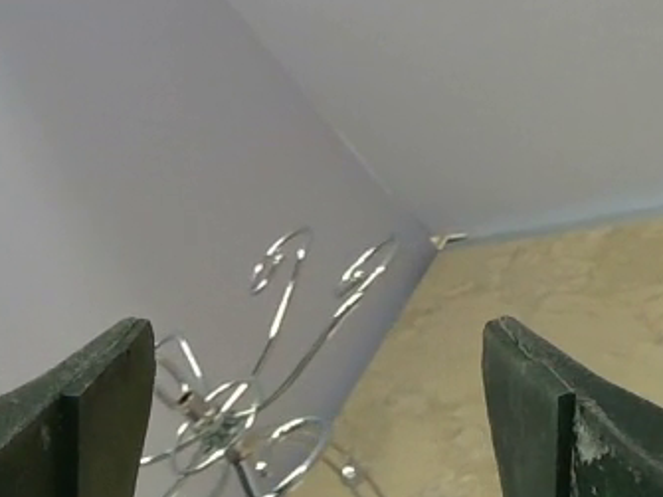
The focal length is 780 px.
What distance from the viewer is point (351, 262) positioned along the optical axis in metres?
1.01

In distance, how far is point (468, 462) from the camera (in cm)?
71.7

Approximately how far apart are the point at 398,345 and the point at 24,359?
42.5 centimetres

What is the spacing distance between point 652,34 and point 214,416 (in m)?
0.53

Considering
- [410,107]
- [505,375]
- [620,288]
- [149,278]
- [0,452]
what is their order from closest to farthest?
[0,452] < [505,375] < [620,288] < [149,278] < [410,107]

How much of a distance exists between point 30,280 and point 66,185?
10.7 cm

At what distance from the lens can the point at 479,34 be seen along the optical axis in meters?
0.78

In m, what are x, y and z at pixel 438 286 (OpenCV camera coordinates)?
(0.134, 0.047, 0.984)

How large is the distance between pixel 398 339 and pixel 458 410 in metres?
0.18

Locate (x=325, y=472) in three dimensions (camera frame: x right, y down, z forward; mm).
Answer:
(-7, 247, 857)

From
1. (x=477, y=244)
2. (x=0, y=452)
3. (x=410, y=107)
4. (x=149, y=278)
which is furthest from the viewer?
(x=477, y=244)

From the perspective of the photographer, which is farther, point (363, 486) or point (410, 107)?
point (410, 107)

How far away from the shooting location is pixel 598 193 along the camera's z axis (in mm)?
856

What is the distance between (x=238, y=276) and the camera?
0.92 m

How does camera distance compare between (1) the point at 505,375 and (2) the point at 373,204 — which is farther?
(2) the point at 373,204

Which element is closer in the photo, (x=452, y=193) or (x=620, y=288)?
(x=620, y=288)

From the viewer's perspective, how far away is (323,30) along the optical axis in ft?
2.97

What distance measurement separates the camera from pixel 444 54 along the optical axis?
0.83 metres

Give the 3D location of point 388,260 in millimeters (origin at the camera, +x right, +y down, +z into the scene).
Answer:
(77, 16, 1046)

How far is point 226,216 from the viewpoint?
3.016ft

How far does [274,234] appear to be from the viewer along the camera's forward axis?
0.95 metres

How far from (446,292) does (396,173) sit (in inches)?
6.96

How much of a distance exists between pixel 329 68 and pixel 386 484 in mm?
489
